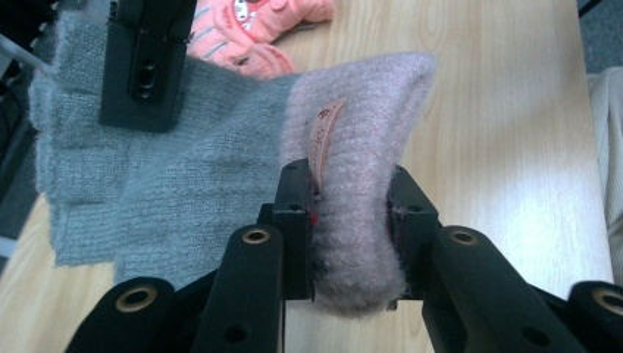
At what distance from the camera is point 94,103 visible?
122 mm

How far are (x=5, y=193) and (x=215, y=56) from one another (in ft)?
5.28

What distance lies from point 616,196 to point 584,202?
0.173 ft

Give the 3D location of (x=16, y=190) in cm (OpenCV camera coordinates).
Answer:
(-127.5, 5.9, 137.0)

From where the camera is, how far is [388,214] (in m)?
0.09

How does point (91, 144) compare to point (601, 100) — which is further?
point (601, 100)

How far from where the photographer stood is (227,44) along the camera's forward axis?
36.5 centimetres

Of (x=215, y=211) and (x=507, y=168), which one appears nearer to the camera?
(x=215, y=211)

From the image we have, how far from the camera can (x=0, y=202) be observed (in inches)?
54.02

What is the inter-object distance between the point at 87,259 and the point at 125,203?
0.142 feet

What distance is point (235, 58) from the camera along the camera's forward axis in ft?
1.20

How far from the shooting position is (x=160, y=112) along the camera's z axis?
0.343 ft

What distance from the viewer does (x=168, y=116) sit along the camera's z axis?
0.11m

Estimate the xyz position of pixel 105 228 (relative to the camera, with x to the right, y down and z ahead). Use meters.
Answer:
(-0.075, 0.019, 0.115)

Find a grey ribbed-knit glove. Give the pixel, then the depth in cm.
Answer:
(182,183), 11.1 cm

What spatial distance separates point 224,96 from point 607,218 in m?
0.31

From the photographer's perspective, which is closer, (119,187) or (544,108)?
(119,187)

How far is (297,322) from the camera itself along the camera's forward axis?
266 mm
